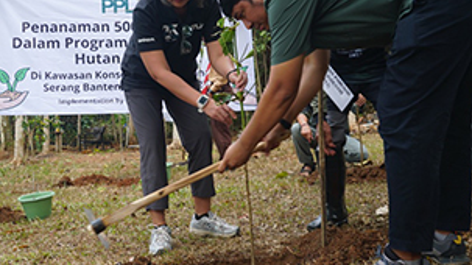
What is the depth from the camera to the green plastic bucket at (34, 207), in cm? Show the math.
Edges: (17, 198), (53, 198)
Physical size parallel to the image plane ≈ 29.8 cm
Size in the image = 53 − 17 = 36 px
Focal length ≈ 540 px
Distance = focal length × physical size ÷ size in the image = 540 × 29.8 ÷ 36 = 447.0 cm
